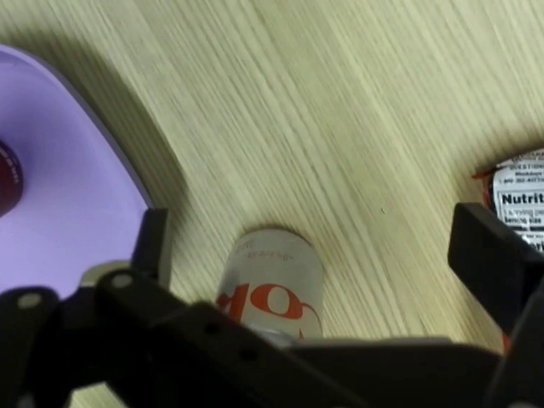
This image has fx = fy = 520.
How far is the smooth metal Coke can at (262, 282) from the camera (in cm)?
27.8
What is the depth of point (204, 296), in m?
0.327
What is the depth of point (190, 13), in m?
0.271
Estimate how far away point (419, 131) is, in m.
0.268
